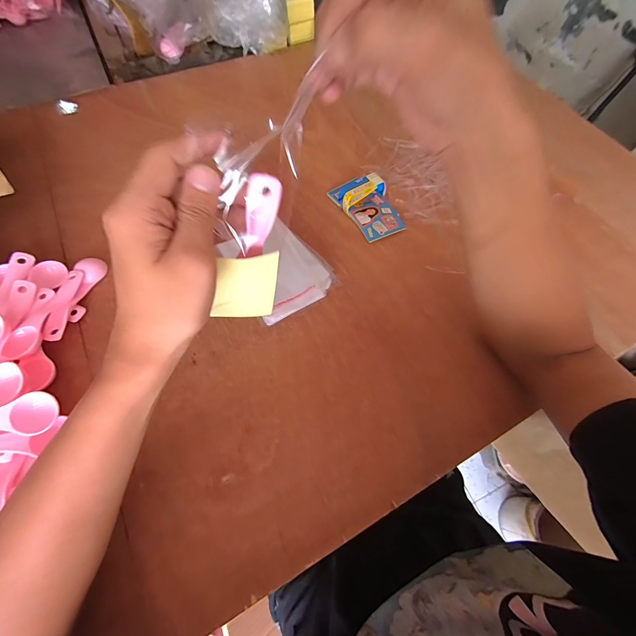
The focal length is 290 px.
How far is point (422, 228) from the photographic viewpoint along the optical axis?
0.402 metres

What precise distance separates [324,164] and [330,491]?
451 mm

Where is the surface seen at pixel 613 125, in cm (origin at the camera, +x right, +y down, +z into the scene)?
(85.9, -55.9, 85.4)

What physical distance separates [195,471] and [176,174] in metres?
0.252

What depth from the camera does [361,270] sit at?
0.379m

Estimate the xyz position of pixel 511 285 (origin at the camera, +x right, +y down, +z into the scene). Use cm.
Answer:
(16.5, -2.7, 25.0)

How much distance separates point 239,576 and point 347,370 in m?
0.200

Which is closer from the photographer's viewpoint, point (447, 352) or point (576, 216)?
point (447, 352)

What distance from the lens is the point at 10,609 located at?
16.2cm

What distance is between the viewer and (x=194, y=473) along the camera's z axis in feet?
0.899

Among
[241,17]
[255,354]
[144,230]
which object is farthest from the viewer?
[241,17]

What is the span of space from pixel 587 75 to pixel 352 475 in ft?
4.186

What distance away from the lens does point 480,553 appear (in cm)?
30.6

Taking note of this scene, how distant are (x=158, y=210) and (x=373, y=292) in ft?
0.861

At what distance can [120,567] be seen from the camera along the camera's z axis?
0.244 m

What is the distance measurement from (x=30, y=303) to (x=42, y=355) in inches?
2.43

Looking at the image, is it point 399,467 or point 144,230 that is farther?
point 399,467

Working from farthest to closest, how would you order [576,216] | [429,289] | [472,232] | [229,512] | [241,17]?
[241,17]
[576,216]
[429,289]
[229,512]
[472,232]

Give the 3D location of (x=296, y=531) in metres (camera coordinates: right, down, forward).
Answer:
(-0.018, 0.187, 0.257)

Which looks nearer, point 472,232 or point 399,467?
point 472,232

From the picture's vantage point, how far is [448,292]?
1.172ft

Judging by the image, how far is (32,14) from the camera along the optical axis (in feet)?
2.219

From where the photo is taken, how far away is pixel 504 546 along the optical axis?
291mm
